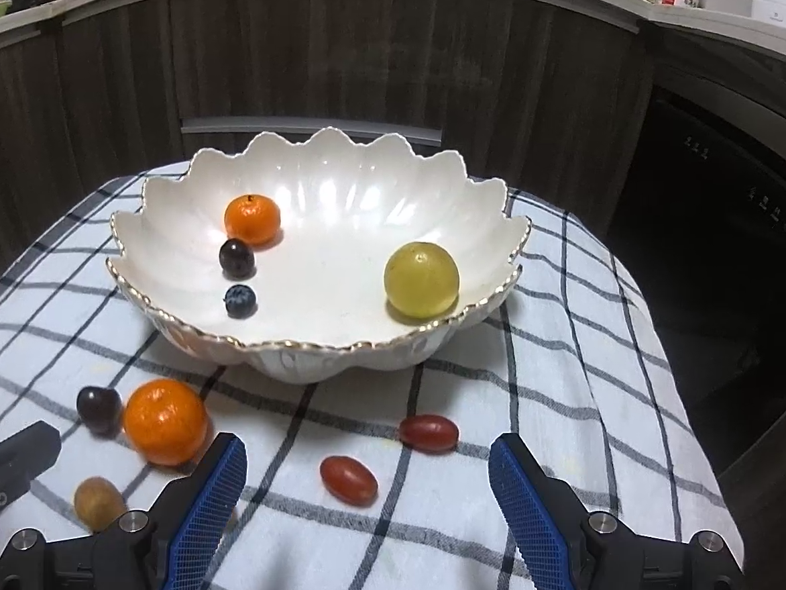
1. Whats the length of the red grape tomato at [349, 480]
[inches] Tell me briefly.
The object referred to as the red grape tomato at [349, 480] is roughly 1.2 inches long.
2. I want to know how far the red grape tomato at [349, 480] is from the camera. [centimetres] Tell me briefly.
The estimated depth of the red grape tomato at [349, 480] from the camera is 17.8 centimetres.
